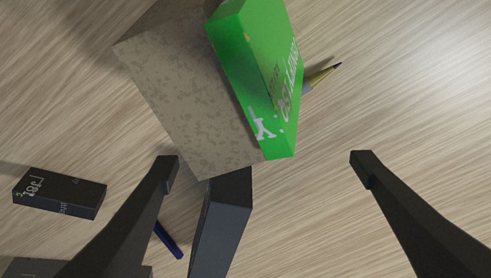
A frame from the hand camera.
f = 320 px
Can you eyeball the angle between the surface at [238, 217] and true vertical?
90 deg
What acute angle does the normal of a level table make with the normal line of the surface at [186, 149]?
0 deg
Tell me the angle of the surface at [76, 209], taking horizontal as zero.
1 deg
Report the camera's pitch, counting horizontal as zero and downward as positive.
55 deg
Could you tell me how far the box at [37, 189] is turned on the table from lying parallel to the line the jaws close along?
21 deg
